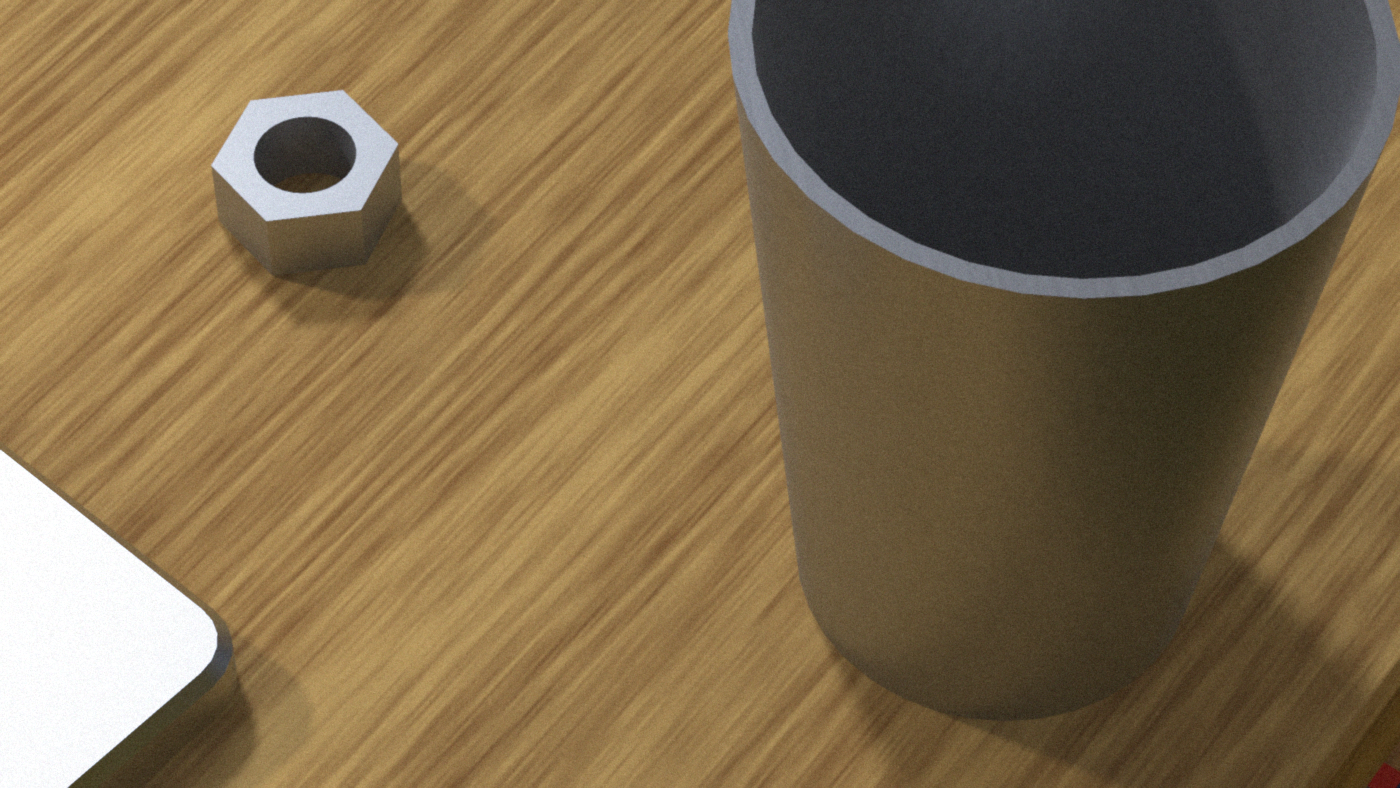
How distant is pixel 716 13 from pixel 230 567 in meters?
0.136

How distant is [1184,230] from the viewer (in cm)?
52.8

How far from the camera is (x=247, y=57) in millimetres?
615

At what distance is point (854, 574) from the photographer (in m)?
0.518

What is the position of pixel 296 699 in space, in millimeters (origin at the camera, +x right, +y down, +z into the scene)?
(-59, 44, 537)

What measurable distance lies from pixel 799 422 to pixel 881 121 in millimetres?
48

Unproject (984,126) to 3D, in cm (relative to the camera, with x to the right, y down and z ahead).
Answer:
(4.1, -3.8, 52.8)

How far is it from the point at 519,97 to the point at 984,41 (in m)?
0.117

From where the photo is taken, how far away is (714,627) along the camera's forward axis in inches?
21.49

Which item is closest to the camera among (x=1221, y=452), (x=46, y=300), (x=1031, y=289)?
(x=1031, y=289)

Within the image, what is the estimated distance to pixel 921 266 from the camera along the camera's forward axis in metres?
0.443

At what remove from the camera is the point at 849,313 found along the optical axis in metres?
0.462

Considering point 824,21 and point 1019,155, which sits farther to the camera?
point 1019,155

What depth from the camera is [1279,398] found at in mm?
574

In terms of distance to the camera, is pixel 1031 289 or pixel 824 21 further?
pixel 824 21

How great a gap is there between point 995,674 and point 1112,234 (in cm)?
6.7

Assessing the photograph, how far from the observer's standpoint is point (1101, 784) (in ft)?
1.739
